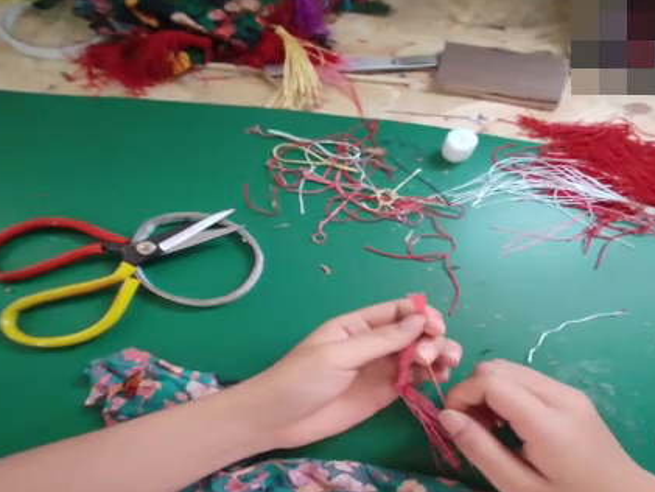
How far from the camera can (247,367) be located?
11.32 inches

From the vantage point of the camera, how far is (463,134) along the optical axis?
1.136ft

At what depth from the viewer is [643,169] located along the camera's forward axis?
1.115ft

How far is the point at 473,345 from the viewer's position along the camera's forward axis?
29.0 centimetres

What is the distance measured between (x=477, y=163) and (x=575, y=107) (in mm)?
99

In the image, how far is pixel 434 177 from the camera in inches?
13.90

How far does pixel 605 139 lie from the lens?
356 millimetres

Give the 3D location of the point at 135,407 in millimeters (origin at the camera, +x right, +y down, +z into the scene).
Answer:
(-108, 122, 268)

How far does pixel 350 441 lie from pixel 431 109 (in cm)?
30.9

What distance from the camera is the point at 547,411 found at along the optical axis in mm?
201

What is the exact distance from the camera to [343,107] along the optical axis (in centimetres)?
38.6

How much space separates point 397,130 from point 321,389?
24.8 cm

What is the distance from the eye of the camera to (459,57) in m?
0.395

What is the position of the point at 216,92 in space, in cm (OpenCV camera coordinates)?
(-7.7, -14.0, 39.8)

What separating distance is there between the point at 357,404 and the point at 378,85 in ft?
0.989

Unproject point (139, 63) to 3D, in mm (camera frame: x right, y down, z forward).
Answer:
(-129, -163, 397)
